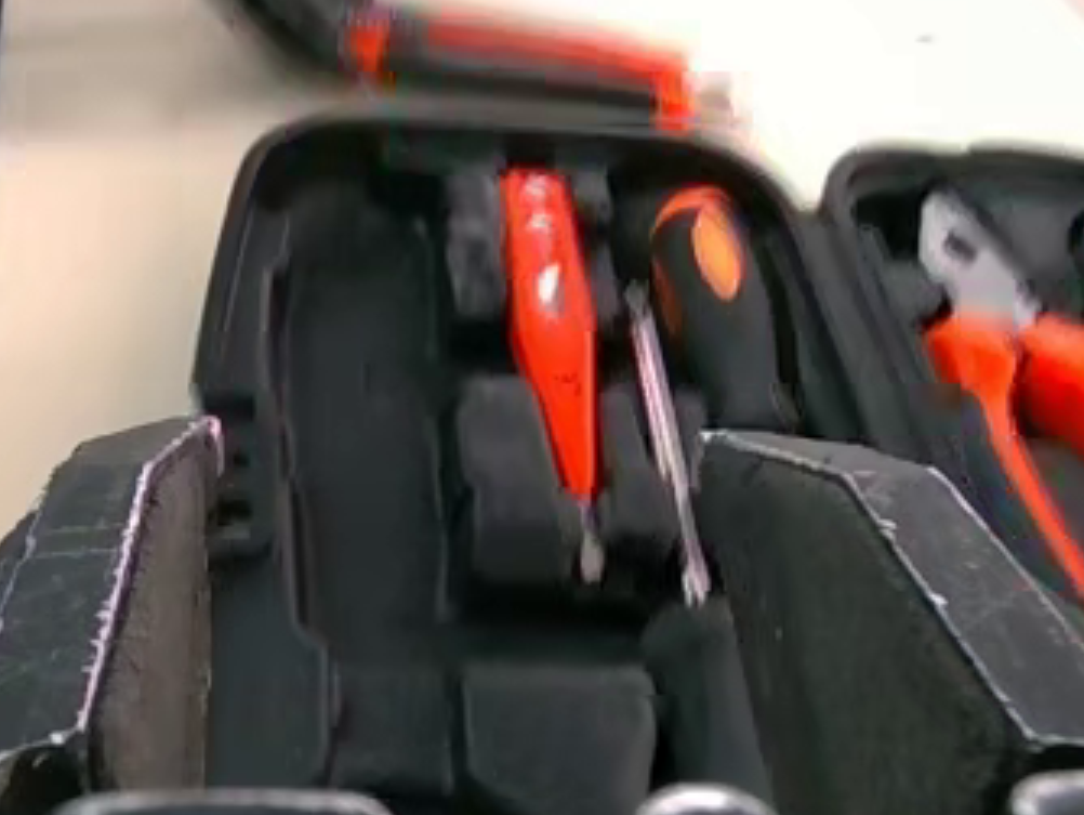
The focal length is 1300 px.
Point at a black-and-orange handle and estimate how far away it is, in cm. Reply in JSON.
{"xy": [430, 47], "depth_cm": 35.8}
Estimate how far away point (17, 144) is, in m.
0.353
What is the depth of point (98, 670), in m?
0.066
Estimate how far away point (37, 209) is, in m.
0.335
